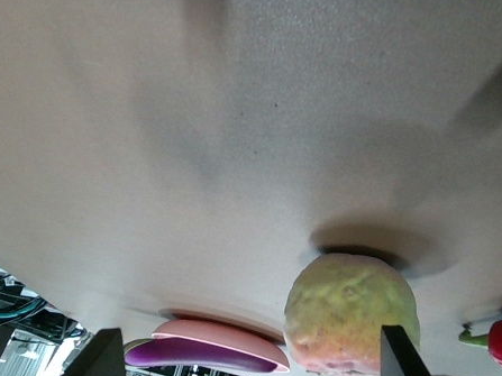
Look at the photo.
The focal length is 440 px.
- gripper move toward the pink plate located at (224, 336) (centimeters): left 5.7, then down 18.3, then forward 35.9
